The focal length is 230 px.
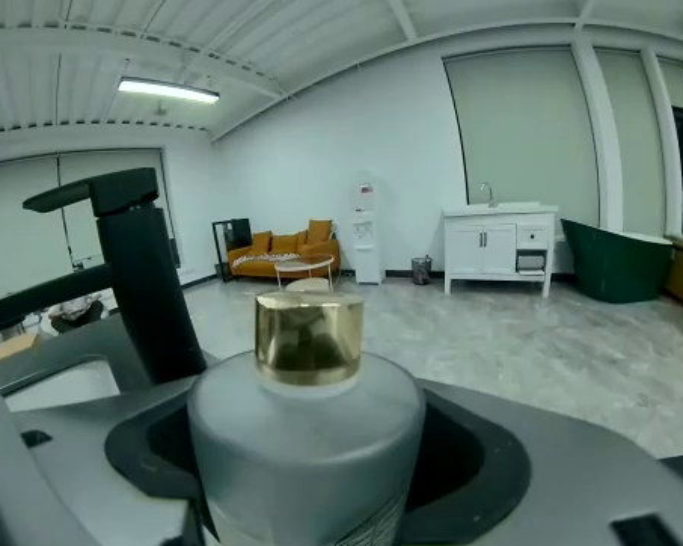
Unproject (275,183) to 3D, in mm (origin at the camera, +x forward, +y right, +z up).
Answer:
(3430, -1056, 1469)

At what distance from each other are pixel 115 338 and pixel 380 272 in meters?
2.686

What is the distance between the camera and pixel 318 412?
0.224 ft

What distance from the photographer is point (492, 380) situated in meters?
1.059

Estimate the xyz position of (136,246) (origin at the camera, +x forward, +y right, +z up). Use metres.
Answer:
(0.111, -0.131, 0.017)

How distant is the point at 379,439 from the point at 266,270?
3354mm

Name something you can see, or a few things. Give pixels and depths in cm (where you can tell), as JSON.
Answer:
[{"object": "frosted grey bottle", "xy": [305, 483]}, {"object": "gold cap", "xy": [308, 337], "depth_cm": 6.8}]

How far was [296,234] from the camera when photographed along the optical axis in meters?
3.417

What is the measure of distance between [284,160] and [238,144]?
114.6 cm

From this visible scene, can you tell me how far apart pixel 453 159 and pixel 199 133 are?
436.4 cm

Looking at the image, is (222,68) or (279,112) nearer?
(222,68)

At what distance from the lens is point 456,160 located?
7.508 feet

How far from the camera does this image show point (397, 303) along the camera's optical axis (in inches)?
86.15

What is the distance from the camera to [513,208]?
1736mm

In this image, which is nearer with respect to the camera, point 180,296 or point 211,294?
point 180,296

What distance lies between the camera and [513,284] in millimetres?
2197

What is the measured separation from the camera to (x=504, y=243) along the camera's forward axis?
1856mm

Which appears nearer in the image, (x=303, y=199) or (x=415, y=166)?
(x=415, y=166)
